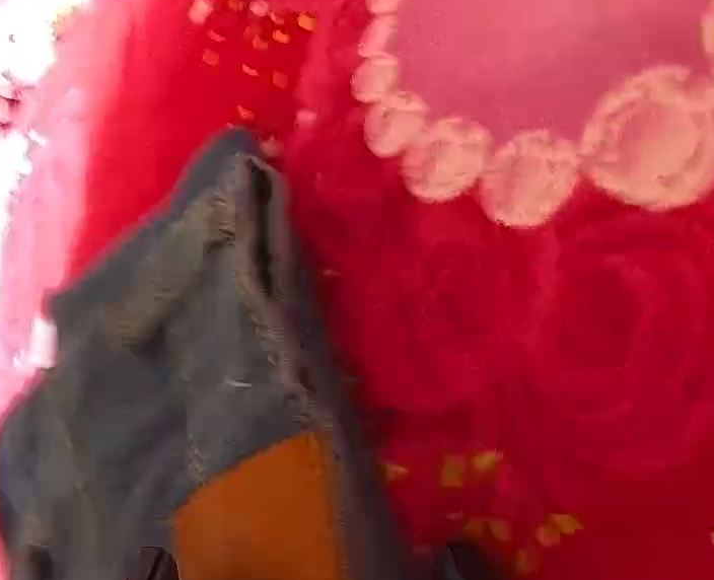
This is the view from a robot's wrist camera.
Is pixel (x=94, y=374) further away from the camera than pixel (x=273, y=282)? Yes
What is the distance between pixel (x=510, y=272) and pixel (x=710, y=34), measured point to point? 5.9cm
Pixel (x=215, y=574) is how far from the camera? 11.7cm
